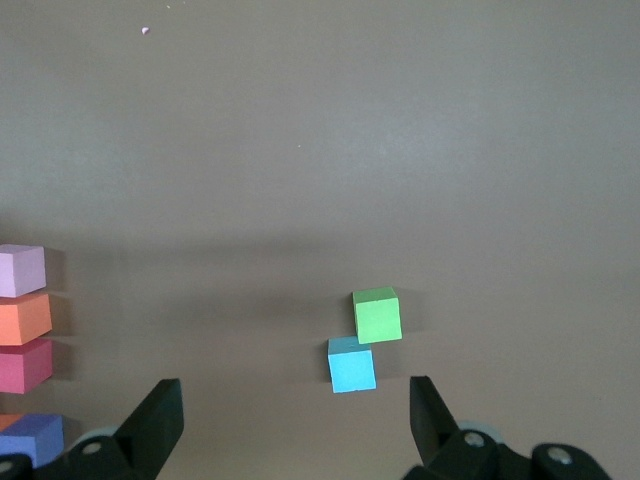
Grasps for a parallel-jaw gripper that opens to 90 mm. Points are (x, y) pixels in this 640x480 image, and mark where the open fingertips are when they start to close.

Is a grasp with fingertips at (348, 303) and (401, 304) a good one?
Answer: Yes

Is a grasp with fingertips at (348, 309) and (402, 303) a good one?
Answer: Yes

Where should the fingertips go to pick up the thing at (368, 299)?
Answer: [[348, 316], [403, 310]]

